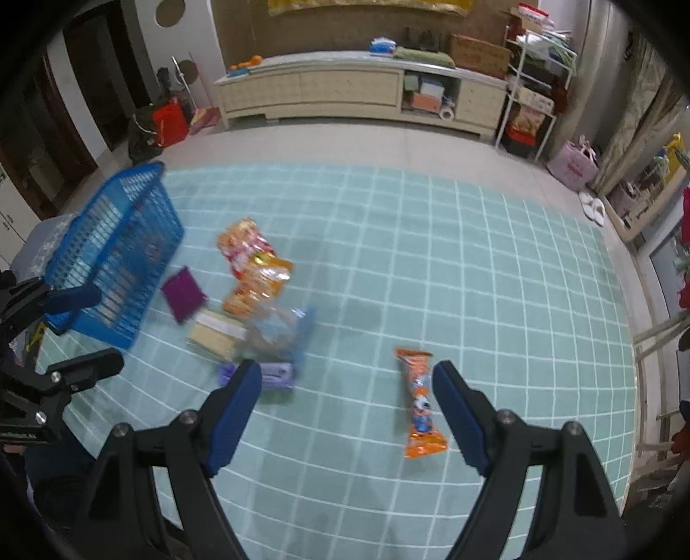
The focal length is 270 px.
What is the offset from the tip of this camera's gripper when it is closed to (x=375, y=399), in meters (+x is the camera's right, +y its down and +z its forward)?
(0.024, 0.059, 0.094)

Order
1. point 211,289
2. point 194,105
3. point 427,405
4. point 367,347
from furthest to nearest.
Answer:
point 194,105 > point 211,289 > point 367,347 > point 427,405

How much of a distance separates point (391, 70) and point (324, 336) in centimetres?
139.7

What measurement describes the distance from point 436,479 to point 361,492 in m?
0.068

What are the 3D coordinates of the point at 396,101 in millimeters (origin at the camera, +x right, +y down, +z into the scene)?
(268, -1032, 1140)

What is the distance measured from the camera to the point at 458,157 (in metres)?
1.113

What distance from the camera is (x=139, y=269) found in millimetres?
263

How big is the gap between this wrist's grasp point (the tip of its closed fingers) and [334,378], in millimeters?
113

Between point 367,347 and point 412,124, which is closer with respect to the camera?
point 367,347

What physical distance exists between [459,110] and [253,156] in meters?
1.141

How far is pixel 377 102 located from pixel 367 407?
4.874ft

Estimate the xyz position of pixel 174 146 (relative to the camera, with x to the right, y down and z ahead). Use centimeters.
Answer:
(-121.7, -102.8, 136.5)

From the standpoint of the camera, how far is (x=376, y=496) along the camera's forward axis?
0.586 ft

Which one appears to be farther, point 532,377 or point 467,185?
point 467,185

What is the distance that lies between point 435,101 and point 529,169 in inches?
25.29

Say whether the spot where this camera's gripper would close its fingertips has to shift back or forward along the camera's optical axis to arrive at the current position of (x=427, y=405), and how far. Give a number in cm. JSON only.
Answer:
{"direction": "forward", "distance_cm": 7.1}

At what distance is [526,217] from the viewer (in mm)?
330

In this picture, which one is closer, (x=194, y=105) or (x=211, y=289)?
(x=211, y=289)

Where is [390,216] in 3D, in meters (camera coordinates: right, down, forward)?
(0.056, -0.097, 0.328)

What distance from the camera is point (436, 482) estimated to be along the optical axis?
0.593 feet

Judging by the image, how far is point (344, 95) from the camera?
1150mm

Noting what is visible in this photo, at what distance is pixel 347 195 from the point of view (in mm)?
349

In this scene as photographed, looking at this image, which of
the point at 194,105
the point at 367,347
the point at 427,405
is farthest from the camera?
the point at 194,105

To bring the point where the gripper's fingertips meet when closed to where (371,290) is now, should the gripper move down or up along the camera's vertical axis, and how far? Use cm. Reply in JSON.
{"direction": "up", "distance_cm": 3.8}

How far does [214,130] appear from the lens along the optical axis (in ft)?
4.560

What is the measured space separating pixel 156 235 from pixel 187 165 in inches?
52.15

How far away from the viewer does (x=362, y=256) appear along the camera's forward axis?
0.298 metres
